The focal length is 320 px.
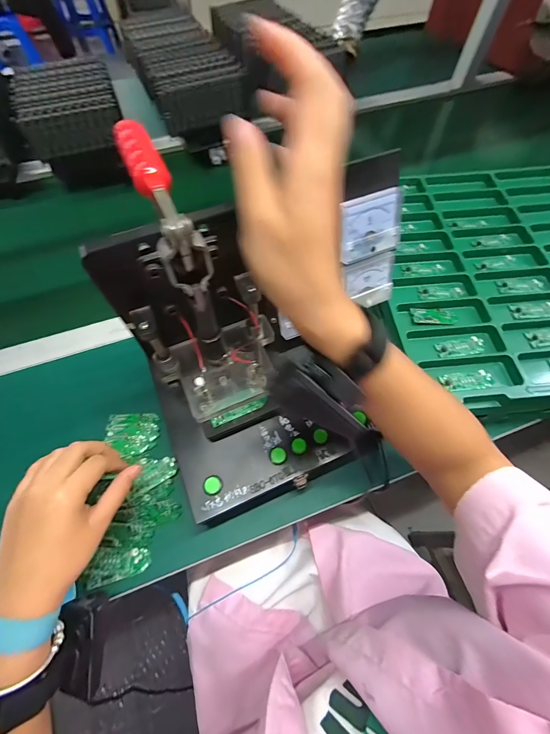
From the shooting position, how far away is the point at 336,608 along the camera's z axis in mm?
388

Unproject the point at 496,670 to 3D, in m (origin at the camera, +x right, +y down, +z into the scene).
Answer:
(0.135, 0.185, 0.194)

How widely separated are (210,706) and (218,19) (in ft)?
4.259

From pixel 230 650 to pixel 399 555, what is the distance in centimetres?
25.2

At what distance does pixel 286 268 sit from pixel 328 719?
1.082 feet

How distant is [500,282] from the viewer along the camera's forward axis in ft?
1.416

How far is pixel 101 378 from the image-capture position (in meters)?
0.681

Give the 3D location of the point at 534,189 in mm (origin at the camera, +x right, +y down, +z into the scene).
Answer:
(467, -319, 573)

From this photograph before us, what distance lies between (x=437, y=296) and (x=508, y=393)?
0.150m

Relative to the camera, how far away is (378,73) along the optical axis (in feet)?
3.352

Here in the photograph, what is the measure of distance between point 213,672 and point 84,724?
61.7 cm

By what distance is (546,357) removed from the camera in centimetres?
37.1

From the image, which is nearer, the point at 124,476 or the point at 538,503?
the point at 538,503

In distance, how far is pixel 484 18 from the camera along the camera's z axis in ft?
2.327

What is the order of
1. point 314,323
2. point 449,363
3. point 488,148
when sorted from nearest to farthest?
1. point 314,323
2. point 449,363
3. point 488,148

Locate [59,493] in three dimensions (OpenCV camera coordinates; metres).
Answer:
(-0.165, 0.096, 0.244)

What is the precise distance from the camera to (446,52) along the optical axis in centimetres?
80.1

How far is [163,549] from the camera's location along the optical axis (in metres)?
0.332

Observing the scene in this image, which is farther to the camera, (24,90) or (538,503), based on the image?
(24,90)

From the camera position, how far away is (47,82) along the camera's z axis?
584 mm

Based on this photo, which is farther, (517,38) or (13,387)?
(517,38)

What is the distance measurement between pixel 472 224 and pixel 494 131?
80.3 cm

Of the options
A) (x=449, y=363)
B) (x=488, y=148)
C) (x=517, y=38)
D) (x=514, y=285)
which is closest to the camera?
(x=449, y=363)
